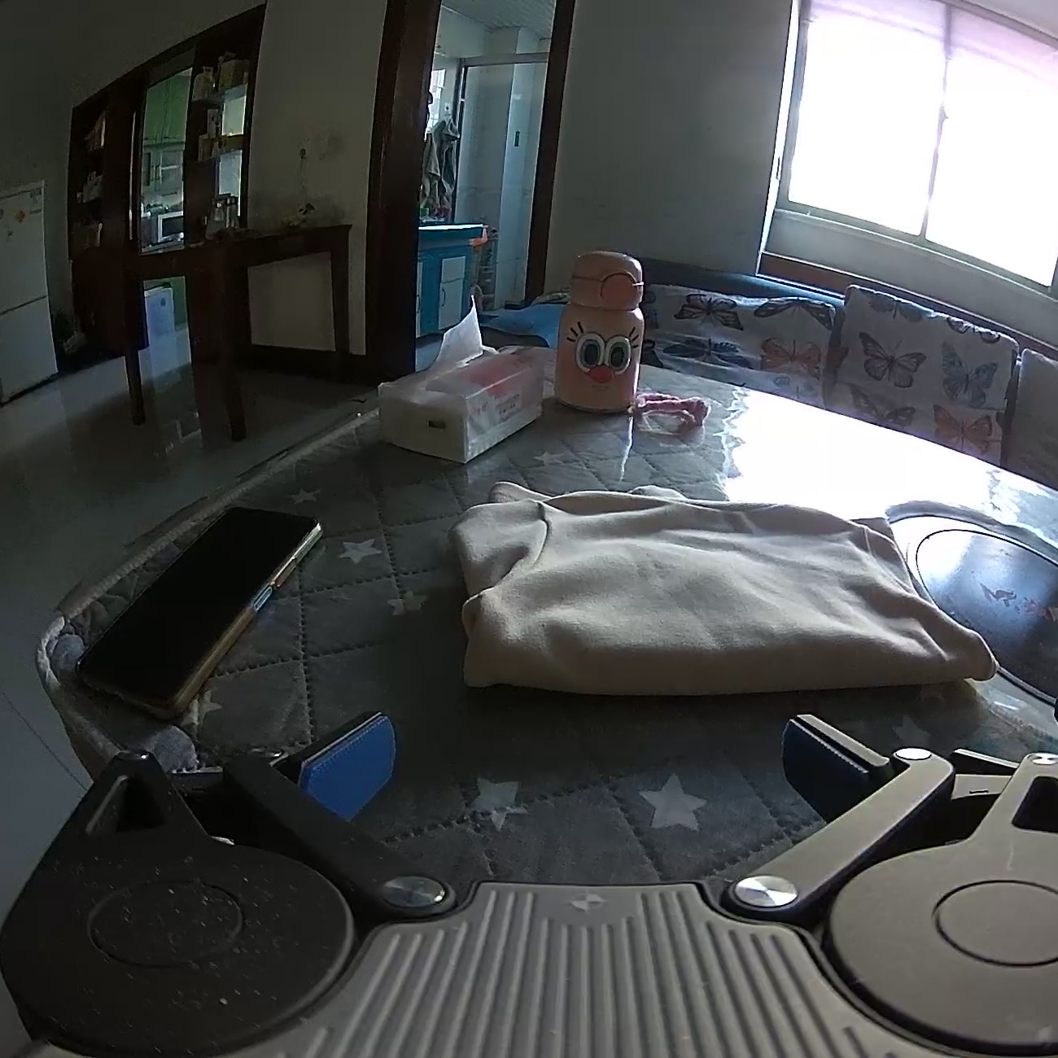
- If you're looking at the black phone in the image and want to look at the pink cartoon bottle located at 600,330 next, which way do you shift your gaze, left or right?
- right
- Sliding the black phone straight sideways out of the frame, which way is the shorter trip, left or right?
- left
